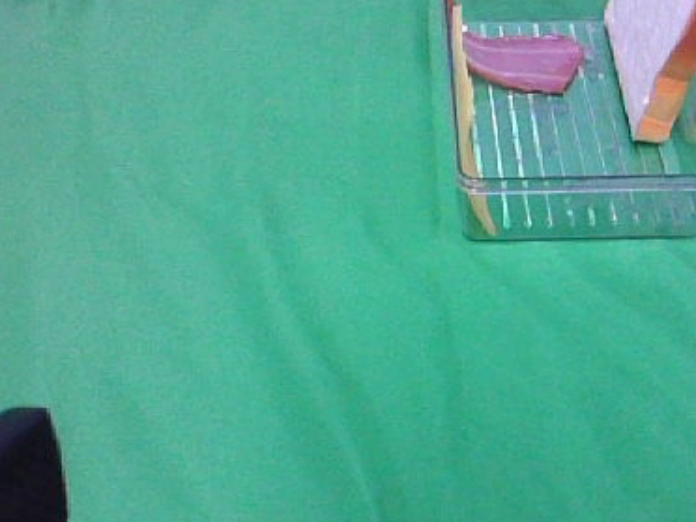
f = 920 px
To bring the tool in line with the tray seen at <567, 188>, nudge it right.
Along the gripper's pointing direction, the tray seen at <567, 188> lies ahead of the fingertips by 301 mm.
